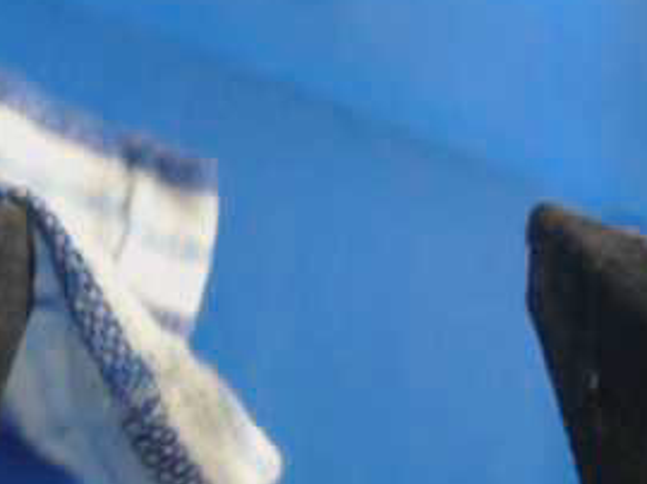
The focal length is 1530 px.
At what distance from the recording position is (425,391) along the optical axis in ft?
0.960

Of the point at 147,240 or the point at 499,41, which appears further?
the point at 499,41

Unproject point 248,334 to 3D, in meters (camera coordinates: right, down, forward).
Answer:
(-0.014, 0.017, 0.277)

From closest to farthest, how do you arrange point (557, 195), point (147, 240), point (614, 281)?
point (614, 281) → point (147, 240) → point (557, 195)

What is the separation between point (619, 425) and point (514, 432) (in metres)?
0.159

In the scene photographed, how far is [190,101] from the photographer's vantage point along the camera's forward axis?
0.290 meters

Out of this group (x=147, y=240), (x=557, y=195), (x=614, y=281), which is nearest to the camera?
(x=614, y=281)

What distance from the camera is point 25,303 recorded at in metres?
0.158

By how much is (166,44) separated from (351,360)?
0.070 metres

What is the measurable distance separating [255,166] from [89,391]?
3.91 inches

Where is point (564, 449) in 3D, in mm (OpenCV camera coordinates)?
(47, 41, 304)

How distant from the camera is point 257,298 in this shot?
0.281 m

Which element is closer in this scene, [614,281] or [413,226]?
[614,281]

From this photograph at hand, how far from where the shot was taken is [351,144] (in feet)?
1.005

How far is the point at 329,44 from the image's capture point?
0.313m

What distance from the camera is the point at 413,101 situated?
0.319 meters

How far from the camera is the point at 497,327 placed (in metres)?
0.307

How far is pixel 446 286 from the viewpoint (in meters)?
0.305

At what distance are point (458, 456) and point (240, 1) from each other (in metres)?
0.100

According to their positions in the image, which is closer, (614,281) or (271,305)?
(614,281)

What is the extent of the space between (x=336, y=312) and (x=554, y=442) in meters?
0.052

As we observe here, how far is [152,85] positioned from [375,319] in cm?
6.2

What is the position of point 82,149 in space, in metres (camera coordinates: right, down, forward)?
(-0.041, -0.016, 0.260)
